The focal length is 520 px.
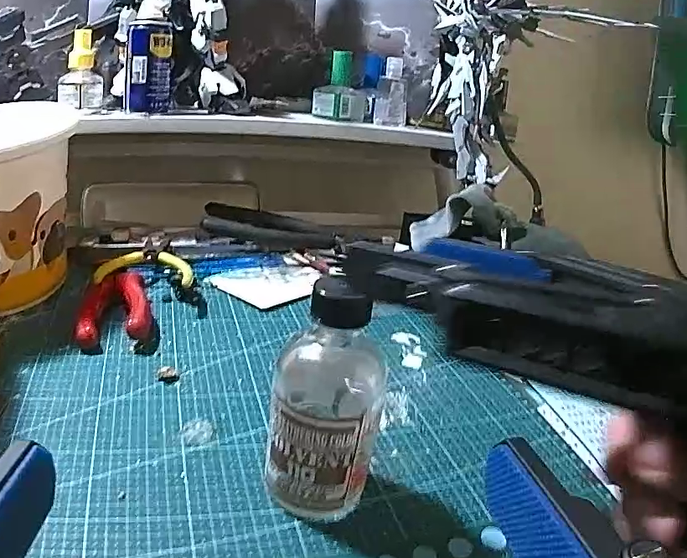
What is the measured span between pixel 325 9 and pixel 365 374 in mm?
543

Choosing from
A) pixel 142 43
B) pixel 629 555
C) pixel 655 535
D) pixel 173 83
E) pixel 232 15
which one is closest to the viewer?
pixel 629 555

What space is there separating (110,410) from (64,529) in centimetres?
9.5

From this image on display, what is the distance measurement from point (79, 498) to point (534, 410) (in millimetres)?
294

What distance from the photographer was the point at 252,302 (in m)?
0.432

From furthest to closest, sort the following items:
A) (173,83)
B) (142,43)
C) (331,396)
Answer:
(173,83) > (142,43) > (331,396)

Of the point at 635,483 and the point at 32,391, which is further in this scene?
the point at 32,391

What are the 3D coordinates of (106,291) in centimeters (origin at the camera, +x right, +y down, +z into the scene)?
(-18.7, 1.0, 38.2)

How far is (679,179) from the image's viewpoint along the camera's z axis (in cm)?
91.7

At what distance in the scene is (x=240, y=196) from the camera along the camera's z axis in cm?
58.6

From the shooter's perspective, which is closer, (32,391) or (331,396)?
(331,396)

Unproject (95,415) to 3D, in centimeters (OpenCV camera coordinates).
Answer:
(-14.4, 8.0, 27.0)

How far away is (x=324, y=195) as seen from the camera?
25.25 inches

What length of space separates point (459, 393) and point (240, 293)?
0.671ft

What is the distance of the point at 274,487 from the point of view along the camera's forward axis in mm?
231

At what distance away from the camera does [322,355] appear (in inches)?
8.09

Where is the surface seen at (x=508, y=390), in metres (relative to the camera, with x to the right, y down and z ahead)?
(0.122, 0.079, 0.360)

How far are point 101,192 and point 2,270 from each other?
21.5 centimetres

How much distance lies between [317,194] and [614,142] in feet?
1.901

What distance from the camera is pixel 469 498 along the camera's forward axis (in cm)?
25.4

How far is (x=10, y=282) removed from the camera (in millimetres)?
340

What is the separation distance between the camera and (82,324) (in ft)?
1.089

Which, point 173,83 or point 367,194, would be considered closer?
point 173,83
